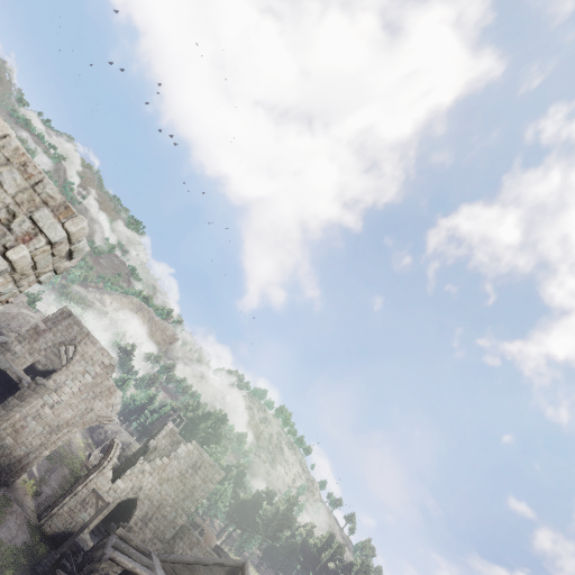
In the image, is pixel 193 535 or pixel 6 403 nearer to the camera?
pixel 6 403

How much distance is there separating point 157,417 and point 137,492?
52.6 metres

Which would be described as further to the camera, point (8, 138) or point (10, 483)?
point (10, 483)

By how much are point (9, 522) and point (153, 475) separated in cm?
928

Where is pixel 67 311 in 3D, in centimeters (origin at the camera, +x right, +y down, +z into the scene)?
(-1754, 205, 2766)

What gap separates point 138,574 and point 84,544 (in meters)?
11.1

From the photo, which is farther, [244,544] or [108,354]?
[244,544]

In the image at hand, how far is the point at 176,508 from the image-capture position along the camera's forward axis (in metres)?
26.8

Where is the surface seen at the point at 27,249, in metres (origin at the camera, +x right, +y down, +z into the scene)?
(-4.79, -0.66, 6.43)

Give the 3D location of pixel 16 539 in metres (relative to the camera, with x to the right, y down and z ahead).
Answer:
(-15.83, 14.73, 19.10)

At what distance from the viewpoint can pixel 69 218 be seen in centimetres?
703

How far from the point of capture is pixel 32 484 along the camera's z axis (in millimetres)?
25161

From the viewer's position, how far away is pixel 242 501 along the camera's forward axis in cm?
5973

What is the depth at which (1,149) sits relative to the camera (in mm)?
6775

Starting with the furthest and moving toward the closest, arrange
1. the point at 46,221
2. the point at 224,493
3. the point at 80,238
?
the point at 224,493 → the point at 80,238 → the point at 46,221

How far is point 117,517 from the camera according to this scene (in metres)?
29.1

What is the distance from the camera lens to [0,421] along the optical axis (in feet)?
72.1

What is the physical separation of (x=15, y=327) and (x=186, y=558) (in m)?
51.6

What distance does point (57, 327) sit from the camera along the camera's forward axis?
26.9 meters

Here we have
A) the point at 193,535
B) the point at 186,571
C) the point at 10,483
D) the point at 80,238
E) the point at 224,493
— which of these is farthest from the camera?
the point at 224,493

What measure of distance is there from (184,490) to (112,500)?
17.4 ft

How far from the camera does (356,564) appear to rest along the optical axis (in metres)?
67.8

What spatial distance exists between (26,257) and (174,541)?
96.7ft
